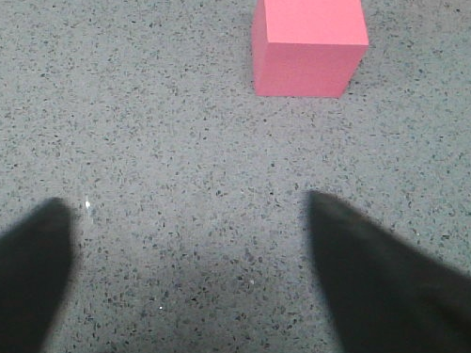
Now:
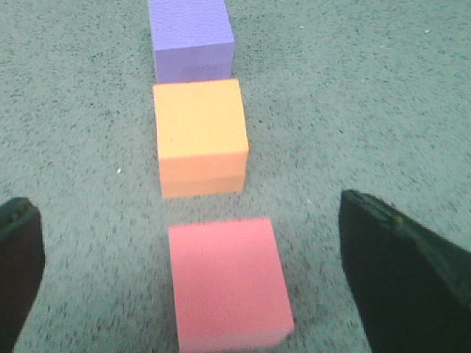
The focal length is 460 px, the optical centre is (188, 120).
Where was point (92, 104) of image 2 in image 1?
out of view
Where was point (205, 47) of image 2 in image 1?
out of view
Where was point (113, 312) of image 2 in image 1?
[199, 57]
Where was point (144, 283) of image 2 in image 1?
[226, 41]
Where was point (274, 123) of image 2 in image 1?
out of view
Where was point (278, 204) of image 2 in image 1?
out of view
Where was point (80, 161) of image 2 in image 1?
out of view
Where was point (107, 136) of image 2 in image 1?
out of view
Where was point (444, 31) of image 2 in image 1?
out of view
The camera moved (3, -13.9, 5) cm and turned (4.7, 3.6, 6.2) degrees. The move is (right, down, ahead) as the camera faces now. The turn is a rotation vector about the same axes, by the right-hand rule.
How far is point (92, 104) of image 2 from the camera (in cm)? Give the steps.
In image 1: out of view, so can't triangulate
Depth: about 38.1 cm
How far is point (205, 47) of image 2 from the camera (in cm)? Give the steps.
In image 1: out of view, so can't triangulate
Depth: about 34.0 cm
